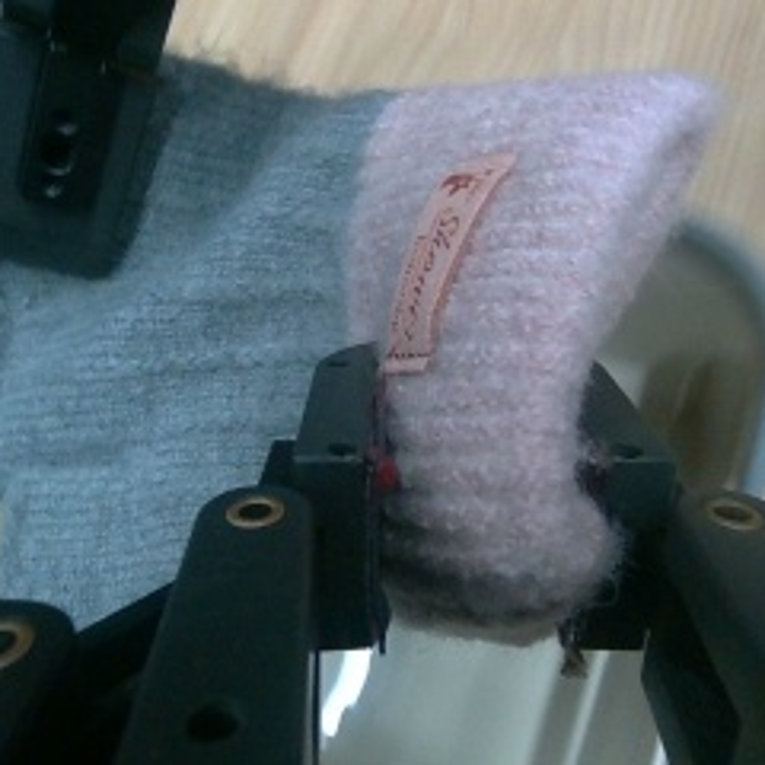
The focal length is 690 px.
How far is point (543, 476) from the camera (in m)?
0.08
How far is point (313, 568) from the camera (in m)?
0.07
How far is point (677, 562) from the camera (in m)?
0.07
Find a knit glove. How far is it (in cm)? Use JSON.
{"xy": [192, 368], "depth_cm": 13.7}
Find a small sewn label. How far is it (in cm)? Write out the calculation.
Pixel: (444, 266)
Edge pixels: (390, 374), (481, 157)
Size in the image = sqrt((481 - 390)^2 + (374 - 157)^2) = 235 px
Physical size ≈ 3.2 cm
Distance from the camera = focal length * physical size / size in the image = 690 * 3.2 / 235 = 9.4 cm
